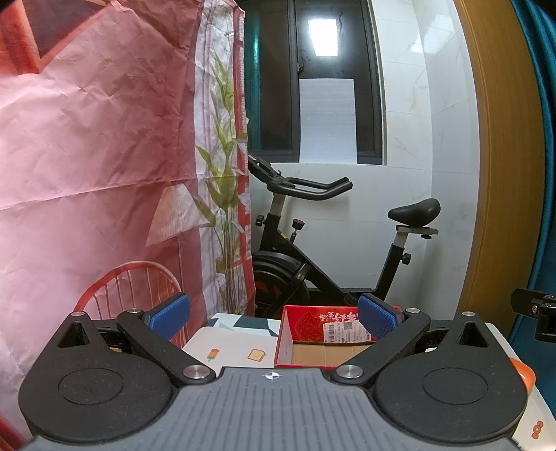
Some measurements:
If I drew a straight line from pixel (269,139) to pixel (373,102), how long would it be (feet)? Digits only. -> 2.2
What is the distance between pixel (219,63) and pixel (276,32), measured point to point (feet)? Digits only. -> 3.2
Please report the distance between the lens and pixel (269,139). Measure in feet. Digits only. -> 5.0
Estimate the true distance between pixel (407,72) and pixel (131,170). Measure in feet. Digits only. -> 4.5
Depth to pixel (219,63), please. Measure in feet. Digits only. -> 2.3
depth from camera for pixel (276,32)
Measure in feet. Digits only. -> 4.3
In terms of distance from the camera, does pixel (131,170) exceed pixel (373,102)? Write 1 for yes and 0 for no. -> 0
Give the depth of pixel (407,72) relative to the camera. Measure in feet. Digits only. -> 3.4
